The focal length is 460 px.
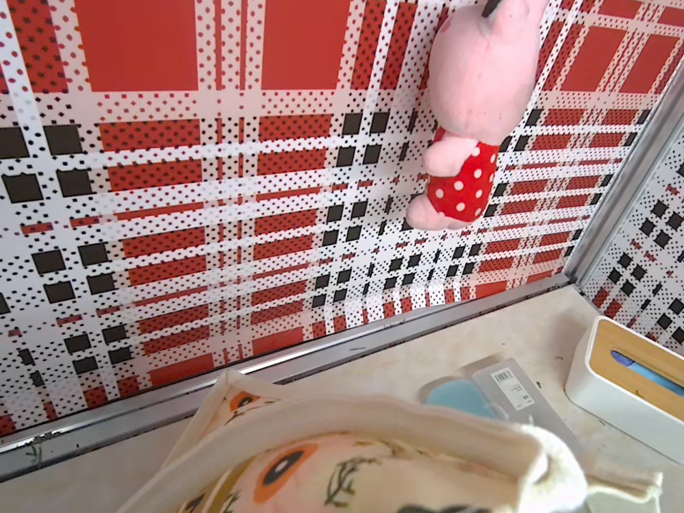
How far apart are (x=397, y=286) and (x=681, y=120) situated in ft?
1.57

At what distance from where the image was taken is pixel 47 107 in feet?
1.11

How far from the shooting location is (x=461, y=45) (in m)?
0.35

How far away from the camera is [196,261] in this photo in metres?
0.48

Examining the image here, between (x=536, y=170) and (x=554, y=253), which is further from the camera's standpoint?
(x=554, y=253)

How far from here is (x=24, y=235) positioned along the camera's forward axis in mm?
386

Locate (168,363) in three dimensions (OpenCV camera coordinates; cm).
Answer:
(-19.2, 11.6, 54.8)

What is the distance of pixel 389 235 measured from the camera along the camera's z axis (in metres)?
0.59

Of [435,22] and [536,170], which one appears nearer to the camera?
[435,22]

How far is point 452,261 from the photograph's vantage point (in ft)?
2.26

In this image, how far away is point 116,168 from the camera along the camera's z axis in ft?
1.26

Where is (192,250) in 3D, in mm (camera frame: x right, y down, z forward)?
(-138, -3, 464)

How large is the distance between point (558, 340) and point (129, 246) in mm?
580

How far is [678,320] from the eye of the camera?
0.68 metres

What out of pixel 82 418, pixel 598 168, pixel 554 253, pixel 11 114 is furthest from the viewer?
pixel 554 253

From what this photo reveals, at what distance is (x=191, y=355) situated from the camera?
1.824 feet

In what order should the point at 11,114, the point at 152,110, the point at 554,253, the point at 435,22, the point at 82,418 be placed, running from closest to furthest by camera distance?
the point at 11,114 < the point at 152,110 < the point at 435,22 < the point at 82,418 < the point at 554,253

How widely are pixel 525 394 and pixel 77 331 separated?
0.49 m

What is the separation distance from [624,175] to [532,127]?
10.25 inches

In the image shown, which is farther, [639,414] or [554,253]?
[554,253]

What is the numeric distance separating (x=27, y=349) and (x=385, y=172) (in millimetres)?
375

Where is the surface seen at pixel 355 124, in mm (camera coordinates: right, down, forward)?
(17, -117, 455)

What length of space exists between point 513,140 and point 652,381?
1.141ft
